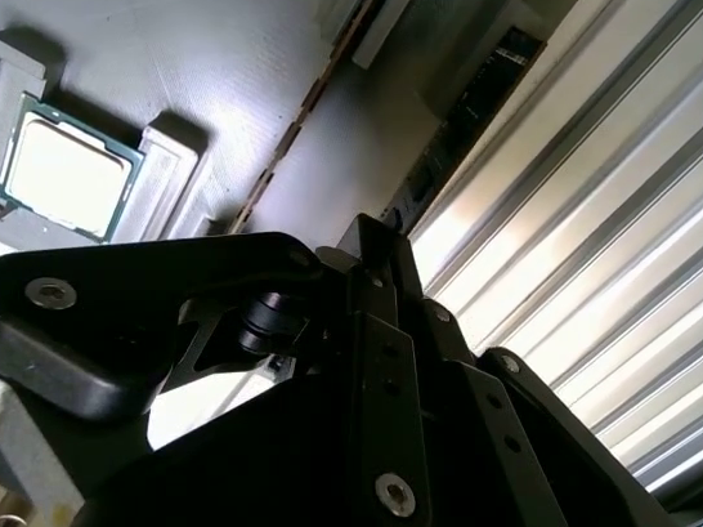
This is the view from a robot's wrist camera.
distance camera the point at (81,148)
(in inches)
Close to 6.0 in.

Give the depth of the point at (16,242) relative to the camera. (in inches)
About 7.1 in.

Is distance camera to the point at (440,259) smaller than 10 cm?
no

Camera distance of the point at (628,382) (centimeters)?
About 22.8 cm from the camera.

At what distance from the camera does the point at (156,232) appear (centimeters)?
That's 16.9 cm.

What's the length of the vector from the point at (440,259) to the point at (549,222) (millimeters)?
Approximately 42 mm.

